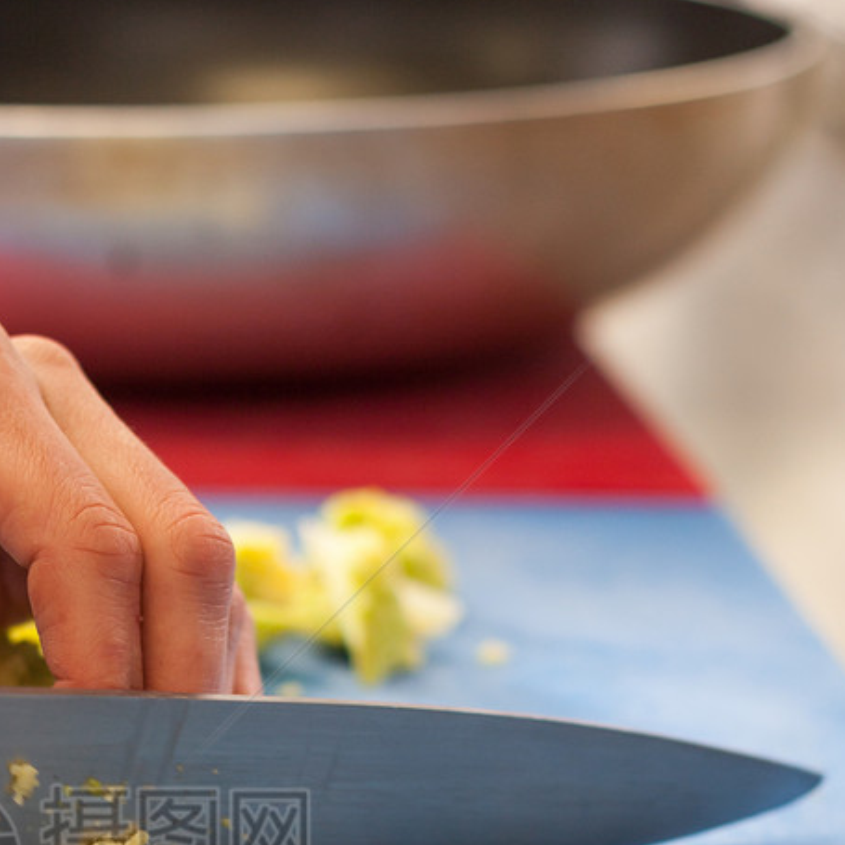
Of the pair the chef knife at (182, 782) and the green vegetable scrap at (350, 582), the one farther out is the green vegetable scrap.
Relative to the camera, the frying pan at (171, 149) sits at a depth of 28 inches.
